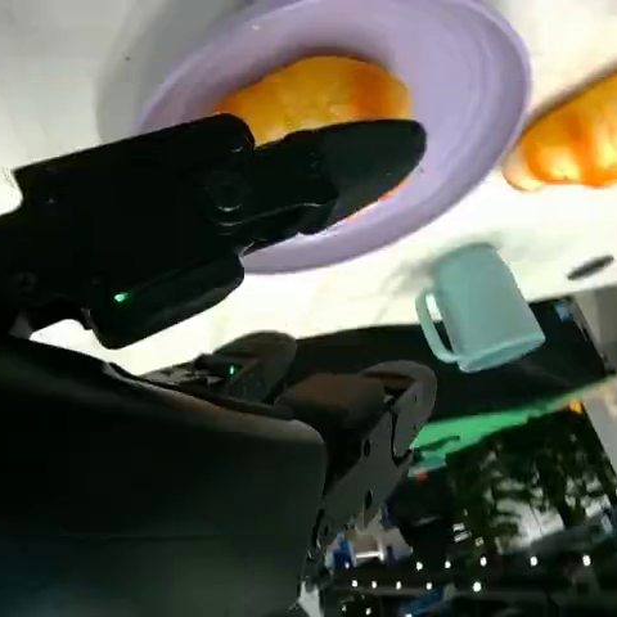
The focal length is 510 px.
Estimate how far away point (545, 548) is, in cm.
451.1
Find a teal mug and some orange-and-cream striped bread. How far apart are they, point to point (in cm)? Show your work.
Teal mug: pixel (481, 307), depth ≈ 42.6 cm
Orange-and-cream striped bread: pixel (312, 102), depth ≈ 19.7 cm
Offset in the image plane ≈ 15.3 cm
Depth offset = 42.6 - 19.7 = 22.9 cm
Total distance = √(offset in the image plane² + depth offset²) = √(15.3² + 22.9²) = 27.5 cm
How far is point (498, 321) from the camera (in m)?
0.420
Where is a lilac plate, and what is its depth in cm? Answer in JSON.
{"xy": [478, 90], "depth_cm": 24.5}
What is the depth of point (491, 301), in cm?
42.6
